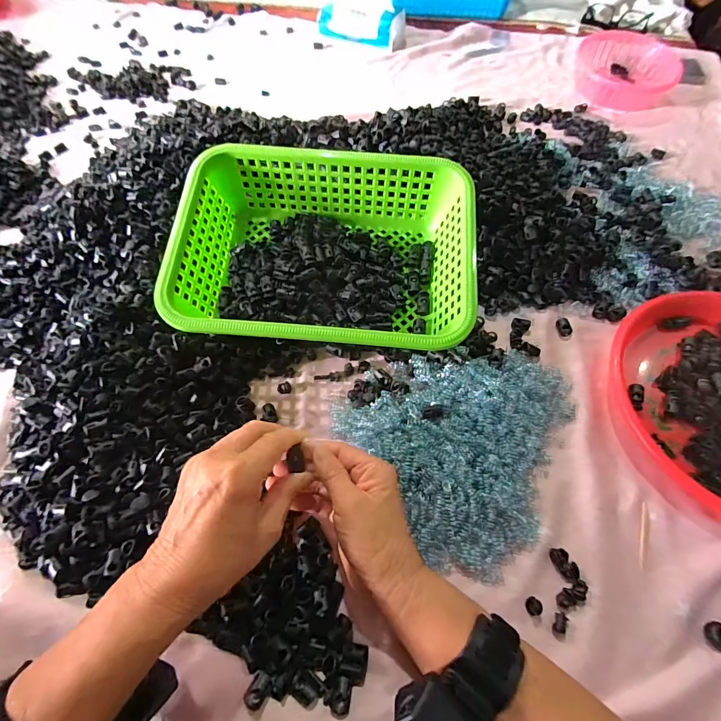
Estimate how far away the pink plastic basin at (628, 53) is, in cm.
67.6
